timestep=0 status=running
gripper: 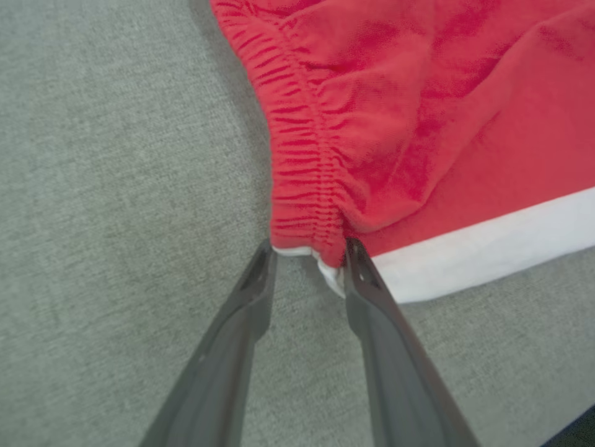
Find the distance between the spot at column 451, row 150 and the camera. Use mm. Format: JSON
{"answer_mm": 121}

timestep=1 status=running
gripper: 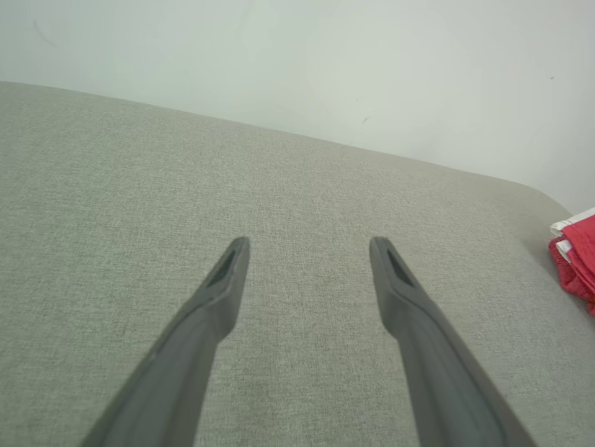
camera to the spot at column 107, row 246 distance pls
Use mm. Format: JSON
{"answer_mm": 206}

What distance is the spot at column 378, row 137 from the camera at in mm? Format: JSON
{"answer_mm": 645}

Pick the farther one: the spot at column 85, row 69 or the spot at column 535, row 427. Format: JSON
{"answer": "spot at column 85, row 69"}

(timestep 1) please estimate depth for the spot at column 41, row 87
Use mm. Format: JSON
{"answer_mm": 363}

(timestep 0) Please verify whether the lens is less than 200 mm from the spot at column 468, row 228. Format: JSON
{"answer": true}

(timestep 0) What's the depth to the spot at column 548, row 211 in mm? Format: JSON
{"answer_mm": 125}

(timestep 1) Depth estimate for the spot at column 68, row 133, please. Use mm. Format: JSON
{"answer_mm": 287}

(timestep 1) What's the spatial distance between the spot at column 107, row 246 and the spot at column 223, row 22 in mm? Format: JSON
{"answer_mm": 431}

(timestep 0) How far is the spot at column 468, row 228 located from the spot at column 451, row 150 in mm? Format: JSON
{"answer_mm": 33}

